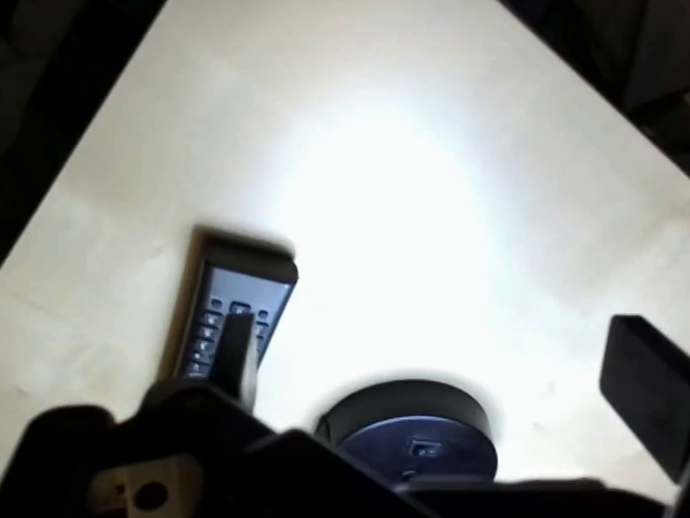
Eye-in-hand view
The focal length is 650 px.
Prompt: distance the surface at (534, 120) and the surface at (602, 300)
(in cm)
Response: roughly 13.0 centimeters

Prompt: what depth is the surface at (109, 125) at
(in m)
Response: roughly 0.306 meters

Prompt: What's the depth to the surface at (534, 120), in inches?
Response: roughly 12.7 inches

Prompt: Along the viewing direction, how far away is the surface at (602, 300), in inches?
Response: roughly 15.5 inches

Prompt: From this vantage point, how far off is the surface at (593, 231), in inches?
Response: roughly 14.3 inches

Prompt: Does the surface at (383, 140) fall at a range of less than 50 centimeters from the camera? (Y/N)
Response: Y

